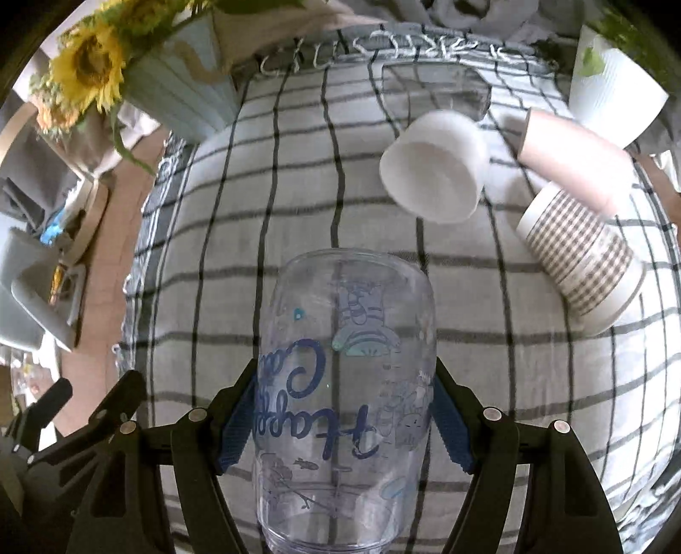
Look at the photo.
The spot at pixel (498, 272) appears at a camera distance of one hundred sixty-two millimetres.
The spot at pixel (176, 121) appears at a camera distance of two hundred seventeen millimetres.
The spot at pixel (511, 189) appears at a camera distance of one hundred seventy-six millimetres.
